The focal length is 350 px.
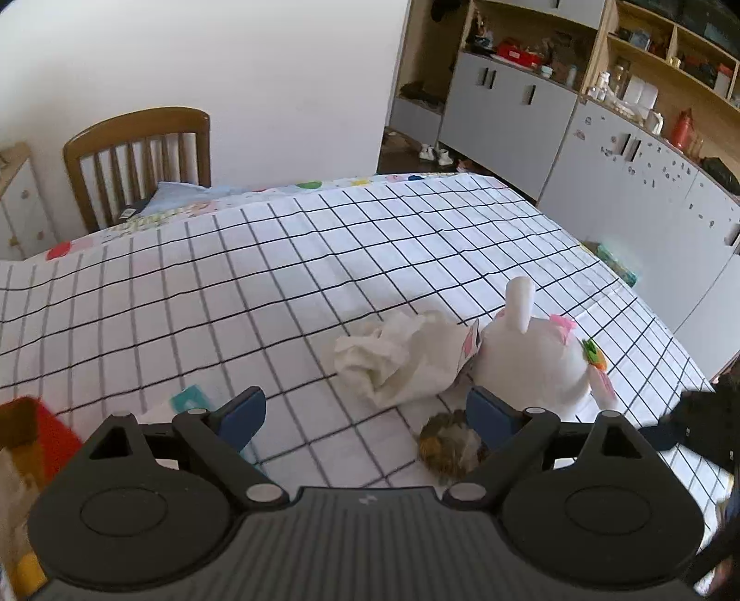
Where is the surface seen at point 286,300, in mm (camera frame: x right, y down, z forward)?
(-79, -8, 333)

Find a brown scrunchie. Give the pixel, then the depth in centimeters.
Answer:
(449, 446), 22.9 centimeters

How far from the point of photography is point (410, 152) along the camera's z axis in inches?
103.21

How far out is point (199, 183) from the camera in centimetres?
86.0

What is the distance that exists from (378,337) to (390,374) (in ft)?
0.135

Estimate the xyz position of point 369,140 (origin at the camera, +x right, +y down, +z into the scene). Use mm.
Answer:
(9, -678, 1283)

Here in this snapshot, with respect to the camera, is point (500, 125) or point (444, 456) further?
point (500, 125)

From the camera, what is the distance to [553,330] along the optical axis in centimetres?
23.0

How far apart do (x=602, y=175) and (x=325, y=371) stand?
6.738 feet

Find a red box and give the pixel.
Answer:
(42,434)

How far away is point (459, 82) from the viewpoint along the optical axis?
2089 millimetres

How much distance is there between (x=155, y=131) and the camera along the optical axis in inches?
27.96

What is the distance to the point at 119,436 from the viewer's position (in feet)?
0.237

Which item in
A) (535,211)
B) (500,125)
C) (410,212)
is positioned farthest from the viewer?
(500,125)

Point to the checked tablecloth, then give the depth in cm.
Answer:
(278, 259), 37.1 cm

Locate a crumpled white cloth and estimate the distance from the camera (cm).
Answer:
(403,360), 25.7 cm

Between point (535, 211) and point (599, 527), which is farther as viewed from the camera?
point (535, 211)

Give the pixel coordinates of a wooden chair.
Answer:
(139, 162)

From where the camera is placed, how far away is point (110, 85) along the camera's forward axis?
0.605m

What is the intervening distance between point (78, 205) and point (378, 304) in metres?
0.996

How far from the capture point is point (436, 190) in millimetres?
549

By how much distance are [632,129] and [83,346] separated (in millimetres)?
2258

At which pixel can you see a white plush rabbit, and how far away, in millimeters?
(532, 365), 228 millimeters
